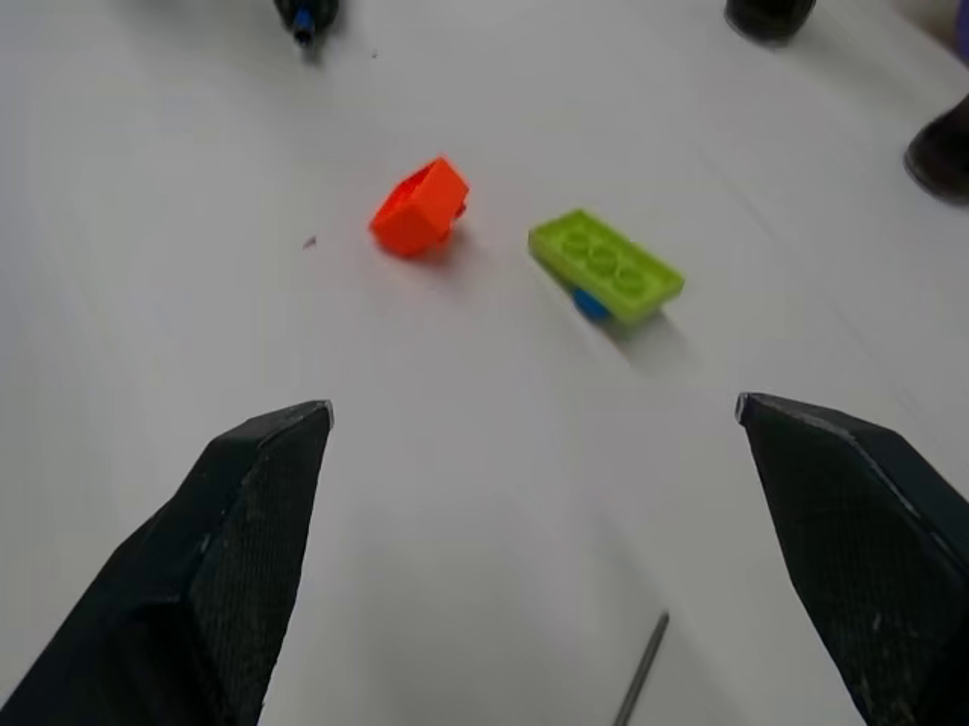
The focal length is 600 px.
Q: How wide is the small toy brick at [418, 212], for grasping purposes? Round it.
A: 0.04 meters
Q: what is distance of the small toy brick at [418, 212] to the camera
Round it.
A: 0.23 meters
